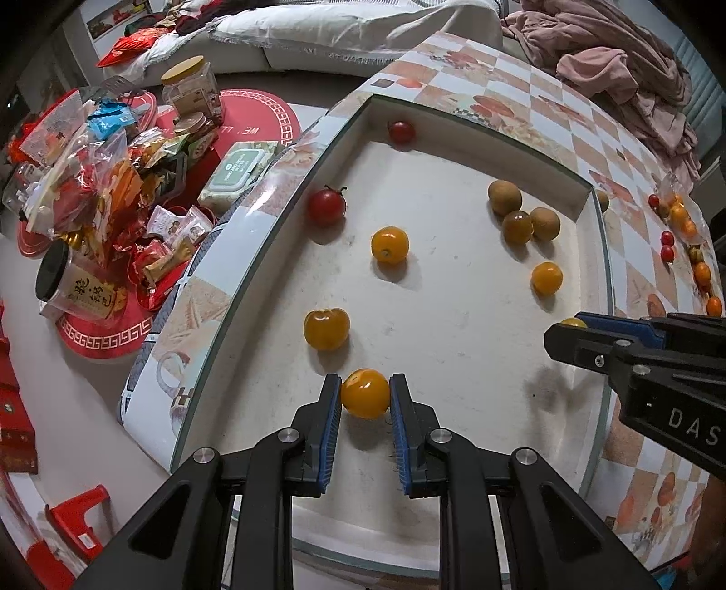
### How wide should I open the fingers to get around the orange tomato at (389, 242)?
0.02 m.

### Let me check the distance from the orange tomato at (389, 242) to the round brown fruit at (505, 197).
0.09 m.

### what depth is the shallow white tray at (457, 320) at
0.16 m.

